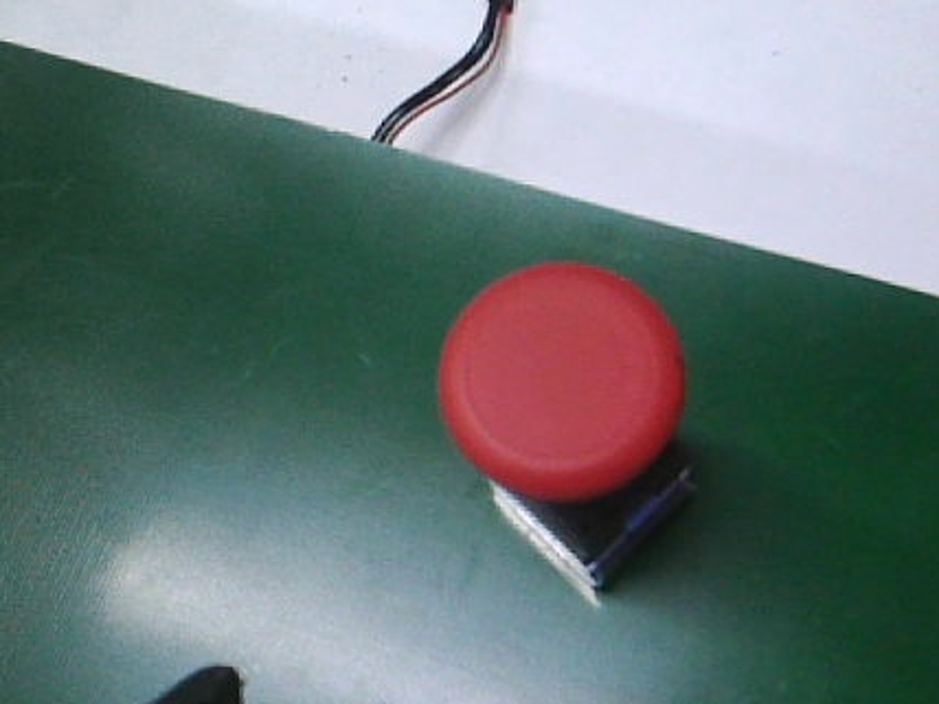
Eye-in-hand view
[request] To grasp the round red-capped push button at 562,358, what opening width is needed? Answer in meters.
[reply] 0.037 m
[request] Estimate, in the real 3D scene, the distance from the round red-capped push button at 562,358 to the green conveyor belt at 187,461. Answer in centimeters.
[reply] 11.5 cm
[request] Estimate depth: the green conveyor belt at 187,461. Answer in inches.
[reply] 9.3 in
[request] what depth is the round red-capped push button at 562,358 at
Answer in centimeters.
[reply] 16.2 cm
